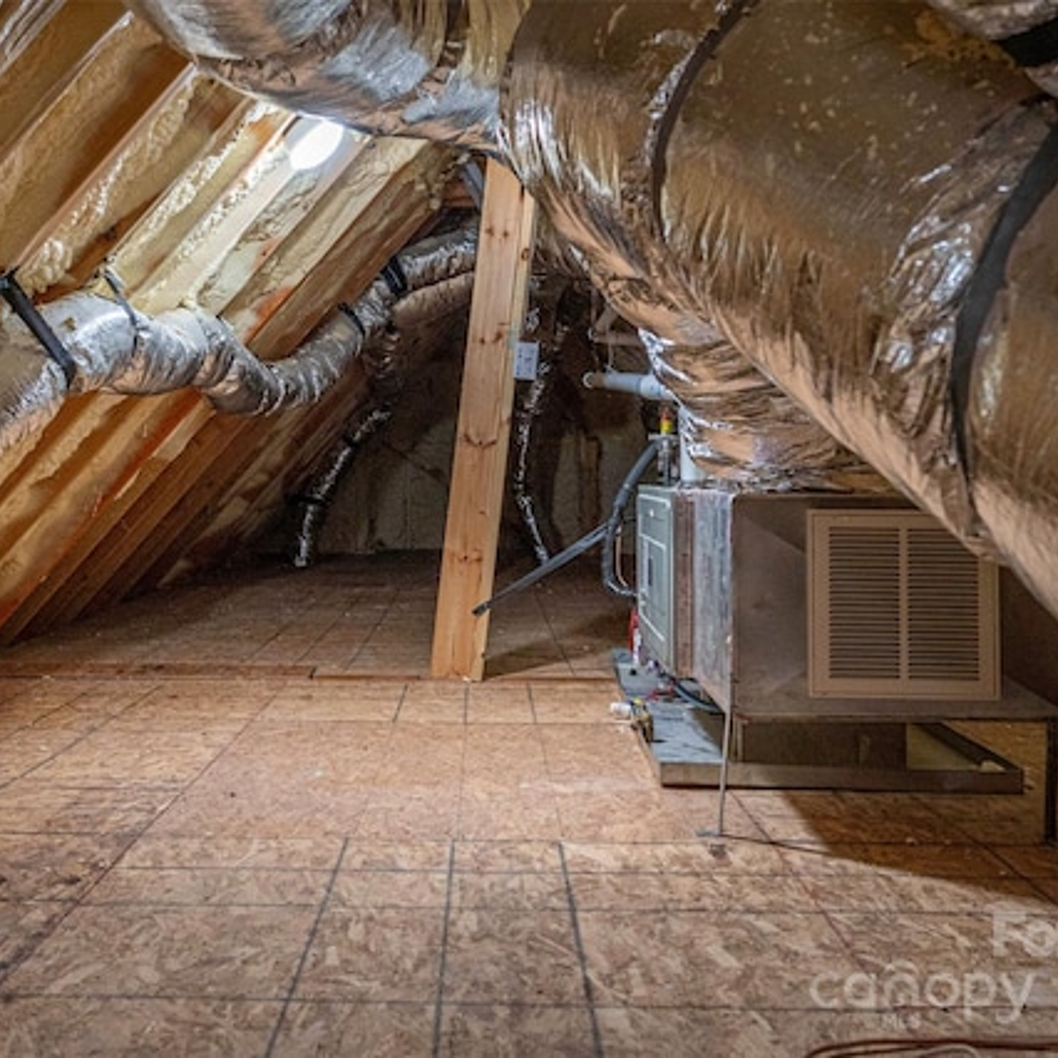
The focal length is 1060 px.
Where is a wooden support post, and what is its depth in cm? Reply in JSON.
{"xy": [485, 425], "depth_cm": 386.0}
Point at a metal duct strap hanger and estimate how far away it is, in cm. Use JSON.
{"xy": [36, 324], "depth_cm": 264.8}
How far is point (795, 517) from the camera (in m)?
2.338
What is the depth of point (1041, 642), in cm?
233.7
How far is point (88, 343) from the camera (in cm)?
274.5
